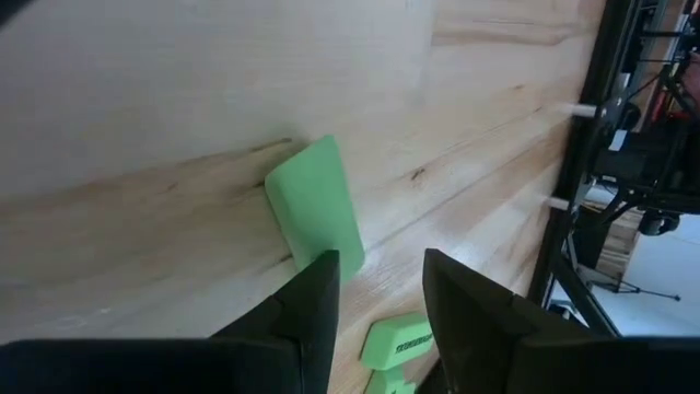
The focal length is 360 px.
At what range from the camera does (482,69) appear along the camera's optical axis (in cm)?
18.0

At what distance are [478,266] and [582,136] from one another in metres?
0.224

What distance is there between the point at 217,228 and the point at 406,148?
3.33 inches

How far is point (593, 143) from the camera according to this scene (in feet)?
1.237

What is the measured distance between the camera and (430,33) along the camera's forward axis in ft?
0.444

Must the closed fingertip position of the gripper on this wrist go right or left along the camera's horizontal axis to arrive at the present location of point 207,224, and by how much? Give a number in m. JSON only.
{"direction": "left", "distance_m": 0.046}

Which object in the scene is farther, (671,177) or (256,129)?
(671,177)

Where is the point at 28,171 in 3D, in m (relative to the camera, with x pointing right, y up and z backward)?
(-0.055, 0.005, -0.059)

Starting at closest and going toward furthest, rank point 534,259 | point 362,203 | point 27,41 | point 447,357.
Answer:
point 27,41 < point 447,357 < point 362,203 < point 534,259

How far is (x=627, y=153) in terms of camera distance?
0.371 m

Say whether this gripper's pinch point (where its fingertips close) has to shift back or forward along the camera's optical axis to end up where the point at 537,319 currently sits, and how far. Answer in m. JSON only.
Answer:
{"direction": "back", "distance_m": 0.046}

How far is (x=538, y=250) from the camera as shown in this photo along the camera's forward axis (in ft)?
1.485

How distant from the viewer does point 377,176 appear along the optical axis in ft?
0.448

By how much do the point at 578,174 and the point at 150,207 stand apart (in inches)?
16.97

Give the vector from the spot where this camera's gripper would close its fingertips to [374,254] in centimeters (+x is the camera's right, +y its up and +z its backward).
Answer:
(-0.1, -0.4, -4.2)

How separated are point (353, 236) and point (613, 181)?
409 millimetres

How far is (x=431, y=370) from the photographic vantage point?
10.08 inches

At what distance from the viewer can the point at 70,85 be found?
60 millimetres

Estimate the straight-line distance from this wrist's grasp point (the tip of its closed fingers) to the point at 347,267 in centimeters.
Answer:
1.7

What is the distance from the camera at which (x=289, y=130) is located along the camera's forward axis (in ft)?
0.323

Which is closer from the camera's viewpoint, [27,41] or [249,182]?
[27,41]

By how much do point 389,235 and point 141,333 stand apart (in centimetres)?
10.0

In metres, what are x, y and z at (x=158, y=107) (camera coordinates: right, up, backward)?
(-0.040, 0.019, -0.072)

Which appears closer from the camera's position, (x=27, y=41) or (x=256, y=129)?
(x=27, y=41)

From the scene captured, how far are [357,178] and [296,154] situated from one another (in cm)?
3.7

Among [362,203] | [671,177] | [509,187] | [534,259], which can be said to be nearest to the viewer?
[362,203]

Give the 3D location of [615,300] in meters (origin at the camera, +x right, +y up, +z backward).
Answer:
(2.954, -1.120, -3.938)
